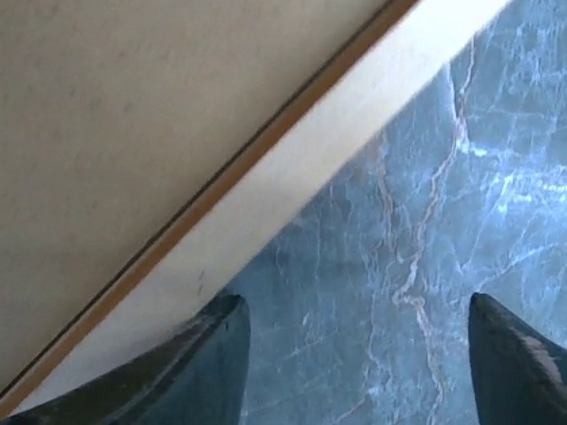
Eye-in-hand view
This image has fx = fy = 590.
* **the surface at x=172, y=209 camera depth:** 5.3 in
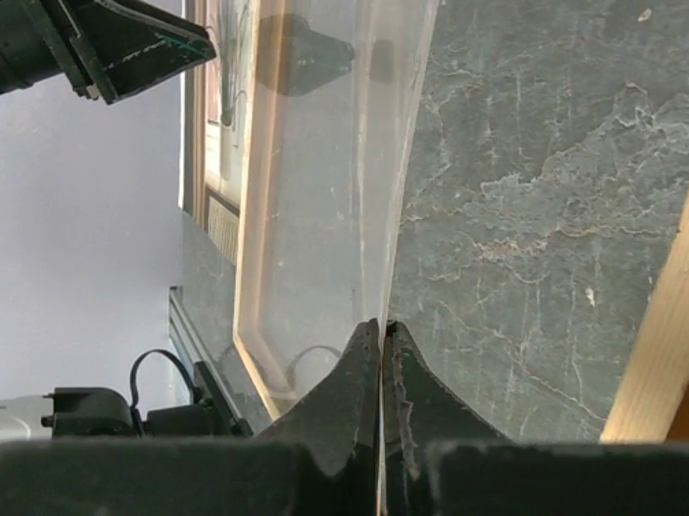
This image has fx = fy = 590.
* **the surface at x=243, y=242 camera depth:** 17.1 in
